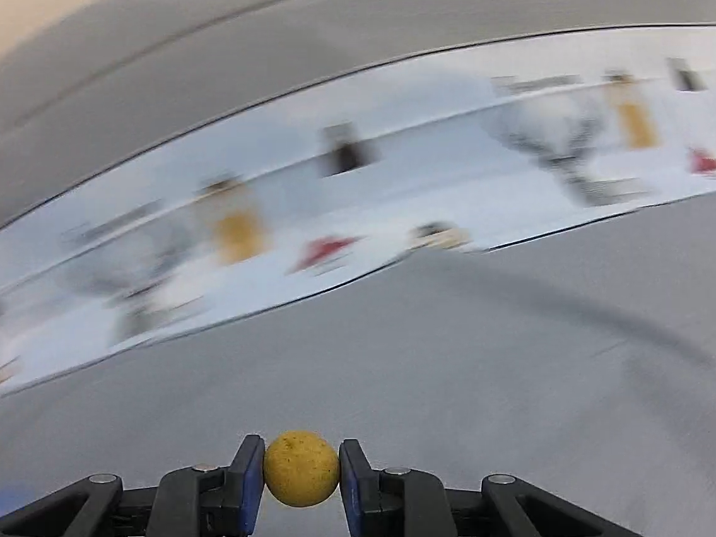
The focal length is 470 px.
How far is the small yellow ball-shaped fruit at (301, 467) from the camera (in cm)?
13.4
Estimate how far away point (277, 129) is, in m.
0.551
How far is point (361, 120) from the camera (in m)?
0.545
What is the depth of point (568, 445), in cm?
26.9
